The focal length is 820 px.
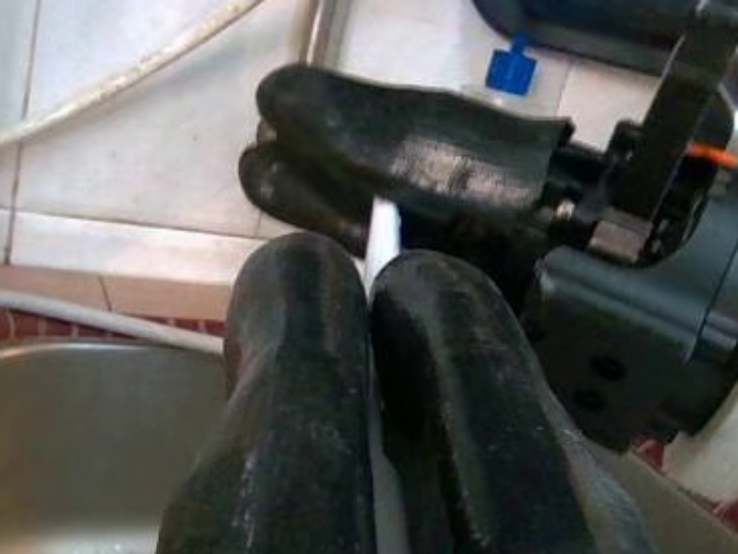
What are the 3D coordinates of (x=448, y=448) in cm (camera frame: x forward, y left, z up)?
(6.6, -0.6, -1.4)

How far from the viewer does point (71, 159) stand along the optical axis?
47.9 cm

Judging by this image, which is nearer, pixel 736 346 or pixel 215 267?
pixel 736 346

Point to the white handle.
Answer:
(380, 231)

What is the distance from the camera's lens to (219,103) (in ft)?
1.67

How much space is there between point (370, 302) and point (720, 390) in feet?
0.21

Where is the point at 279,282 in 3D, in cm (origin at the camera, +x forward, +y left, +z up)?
(9.2, 1.0, -0.1)

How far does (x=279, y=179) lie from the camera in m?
0.17

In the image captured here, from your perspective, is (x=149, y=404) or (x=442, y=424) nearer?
(x=442, y=424)

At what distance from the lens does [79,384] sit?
437 mm

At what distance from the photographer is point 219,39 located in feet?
1.62

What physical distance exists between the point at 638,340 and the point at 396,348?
0.186 ft

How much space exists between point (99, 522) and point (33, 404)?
3.64 inches

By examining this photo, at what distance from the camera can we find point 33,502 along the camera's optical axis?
0.44 metres

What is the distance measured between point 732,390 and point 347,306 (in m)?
0.07

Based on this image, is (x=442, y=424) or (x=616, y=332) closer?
(x=442, y=424)

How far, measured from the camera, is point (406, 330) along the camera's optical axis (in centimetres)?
8.6

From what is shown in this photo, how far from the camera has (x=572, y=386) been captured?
141 millimetres
